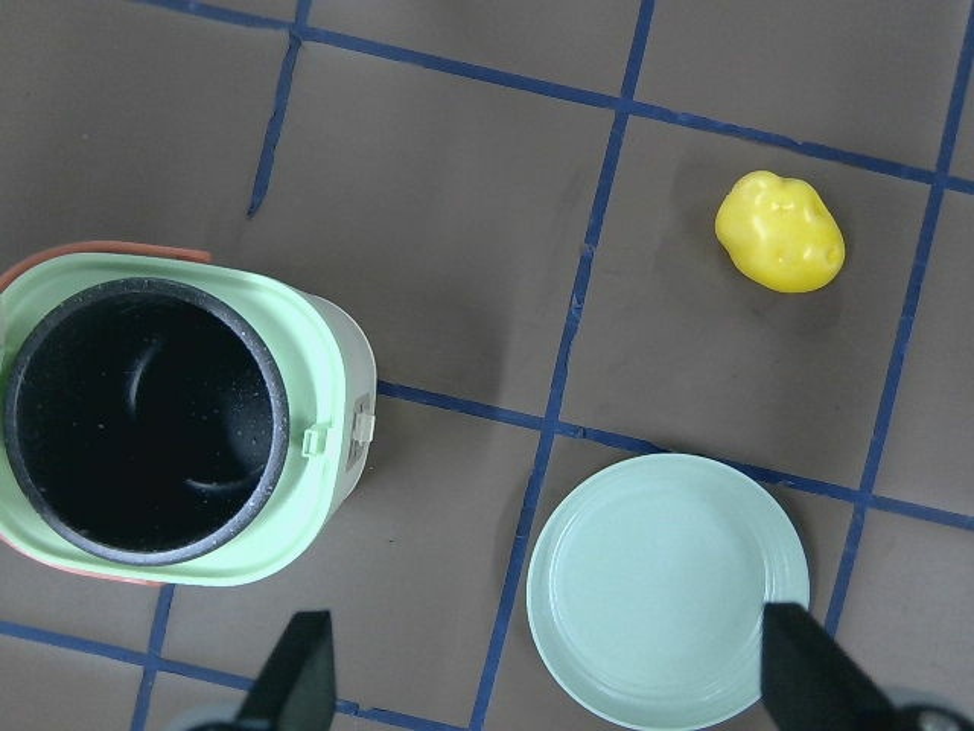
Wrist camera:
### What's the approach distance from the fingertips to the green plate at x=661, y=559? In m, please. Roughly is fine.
Approx. 0.35 m.

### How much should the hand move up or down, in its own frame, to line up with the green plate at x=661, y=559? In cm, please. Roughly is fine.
Move the gripper 12 cm down.

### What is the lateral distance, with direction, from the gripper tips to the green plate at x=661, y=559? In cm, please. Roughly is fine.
My estimate is 11 cm to the right.

